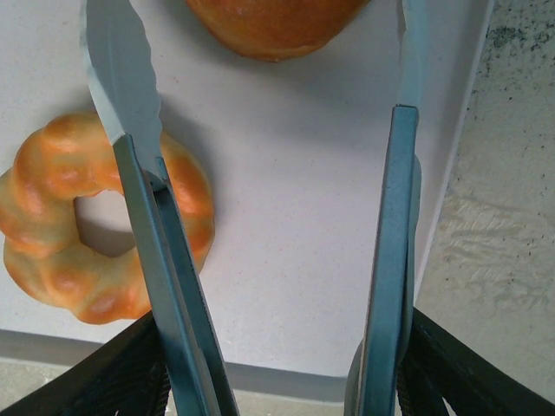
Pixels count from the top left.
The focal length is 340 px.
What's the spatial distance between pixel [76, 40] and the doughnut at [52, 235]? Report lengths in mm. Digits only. 97
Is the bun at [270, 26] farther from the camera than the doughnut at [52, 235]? no
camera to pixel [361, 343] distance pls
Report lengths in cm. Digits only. 19.1
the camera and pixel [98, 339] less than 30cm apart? yes
